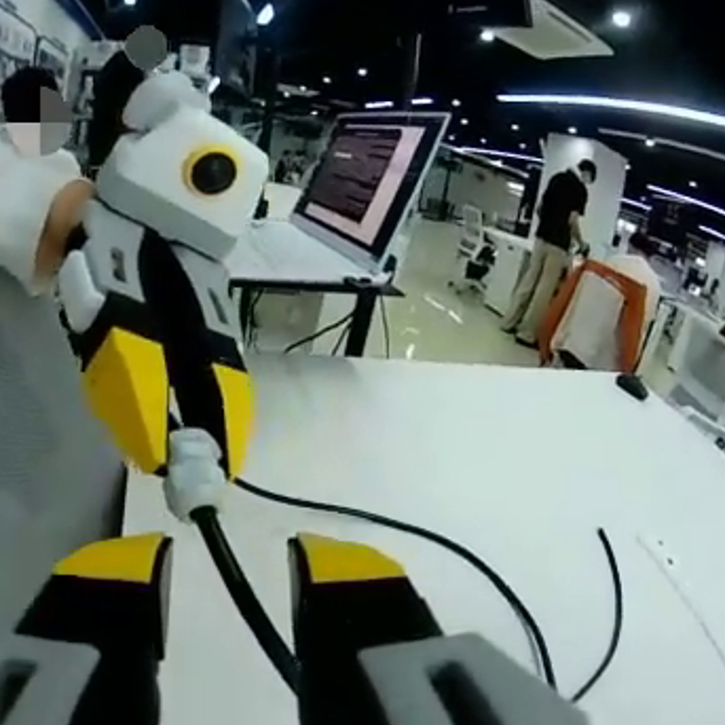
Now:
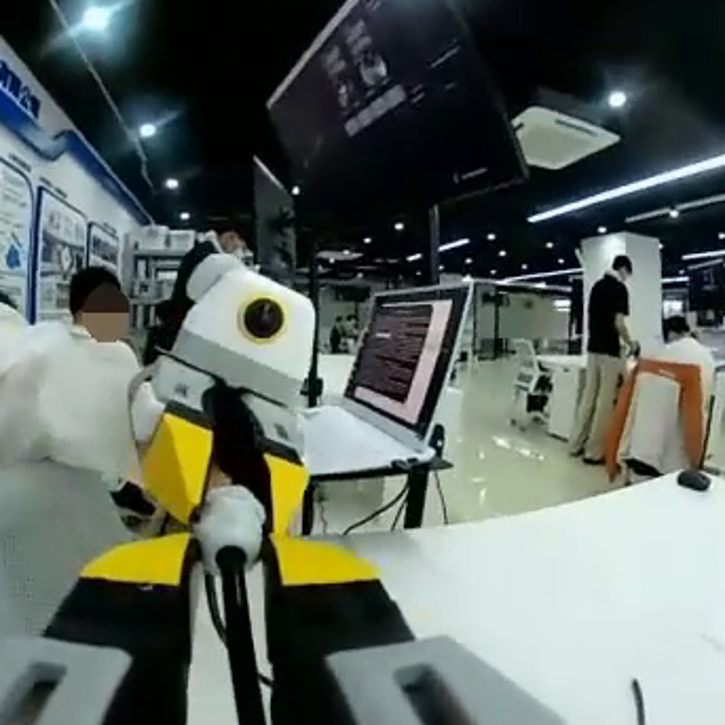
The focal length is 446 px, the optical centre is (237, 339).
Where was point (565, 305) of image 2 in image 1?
[518, 189]
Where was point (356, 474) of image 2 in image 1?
[302, 285]
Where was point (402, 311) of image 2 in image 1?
[367, 133]
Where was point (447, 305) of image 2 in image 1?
[418, 132]
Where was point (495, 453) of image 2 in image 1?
[427, 310]
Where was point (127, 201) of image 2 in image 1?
[80, 16]
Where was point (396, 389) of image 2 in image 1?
[352, 209]
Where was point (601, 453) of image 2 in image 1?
[534, 337]
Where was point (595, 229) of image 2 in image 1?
[564, 128]
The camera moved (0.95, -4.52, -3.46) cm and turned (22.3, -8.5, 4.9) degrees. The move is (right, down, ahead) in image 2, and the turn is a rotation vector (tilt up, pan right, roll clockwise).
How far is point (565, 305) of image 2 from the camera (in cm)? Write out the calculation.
In image 1: (518, 189)
Lens distortion: too large to triangulate
Depth ≈ 461.8 cm
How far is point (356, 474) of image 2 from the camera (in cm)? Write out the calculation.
In image 1: (302, 285)
Lens distortion: too large to triangulate
Depth ≈ 55.6 cm
